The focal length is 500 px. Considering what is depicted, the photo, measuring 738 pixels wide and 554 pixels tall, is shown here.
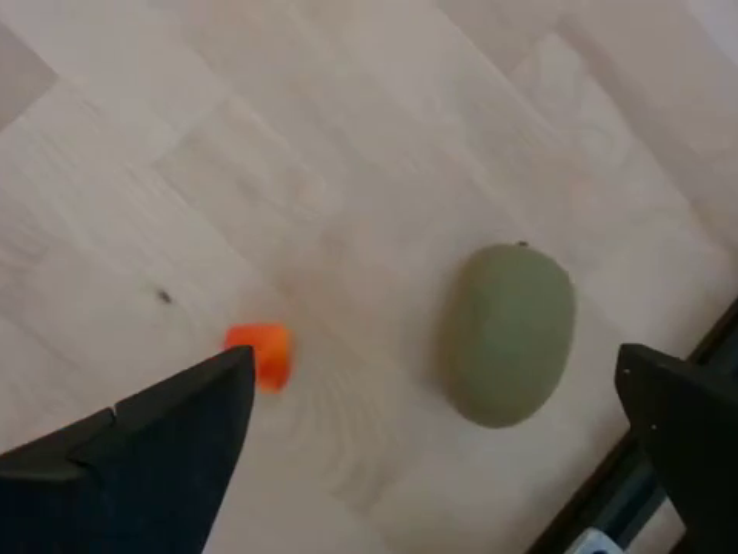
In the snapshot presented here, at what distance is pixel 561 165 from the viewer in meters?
0.226

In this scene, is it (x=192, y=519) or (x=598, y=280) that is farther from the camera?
(x=598, y=280)

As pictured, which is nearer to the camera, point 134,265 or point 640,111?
point 134,265

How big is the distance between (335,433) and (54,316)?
12.3 centimetres

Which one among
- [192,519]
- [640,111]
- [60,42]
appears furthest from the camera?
[640,111]

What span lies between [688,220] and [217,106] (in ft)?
0.730

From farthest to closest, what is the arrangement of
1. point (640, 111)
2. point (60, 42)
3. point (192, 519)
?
point (640, 111) → point (60, 42) → point (192, 519)

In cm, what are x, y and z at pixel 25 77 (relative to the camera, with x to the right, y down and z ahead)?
(-13.8, -8.0, 20.3)

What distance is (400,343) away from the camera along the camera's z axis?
0.706ft

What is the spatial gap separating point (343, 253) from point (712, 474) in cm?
15.8

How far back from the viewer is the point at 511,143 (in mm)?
224

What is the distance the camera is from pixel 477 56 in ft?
0.733

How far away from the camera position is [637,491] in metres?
0.210

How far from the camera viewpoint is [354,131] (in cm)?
21.6

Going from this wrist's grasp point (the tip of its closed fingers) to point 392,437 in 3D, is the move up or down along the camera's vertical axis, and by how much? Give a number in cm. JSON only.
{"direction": "down", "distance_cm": 5.0}

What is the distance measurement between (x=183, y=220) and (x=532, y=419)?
174 millimetres

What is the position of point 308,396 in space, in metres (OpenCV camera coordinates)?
(-0.025, 0.050, 0.210)

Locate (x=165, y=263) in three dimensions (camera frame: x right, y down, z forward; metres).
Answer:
(-0.083, -0.005, 0.206)

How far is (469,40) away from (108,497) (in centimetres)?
22.4

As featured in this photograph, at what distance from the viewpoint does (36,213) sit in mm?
201

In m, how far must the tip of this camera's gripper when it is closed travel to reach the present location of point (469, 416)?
0.096

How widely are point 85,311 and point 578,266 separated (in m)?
0.213

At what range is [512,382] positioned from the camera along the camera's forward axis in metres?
0.179

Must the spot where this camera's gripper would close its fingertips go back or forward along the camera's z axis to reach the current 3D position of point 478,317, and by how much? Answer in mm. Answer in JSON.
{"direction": "forward", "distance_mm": 78}

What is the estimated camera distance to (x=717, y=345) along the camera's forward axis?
0.223 meters

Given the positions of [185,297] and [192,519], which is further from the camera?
[185,297]

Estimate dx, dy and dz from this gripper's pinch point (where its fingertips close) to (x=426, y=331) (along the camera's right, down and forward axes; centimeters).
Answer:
(1.1, 0.5, 10.8)
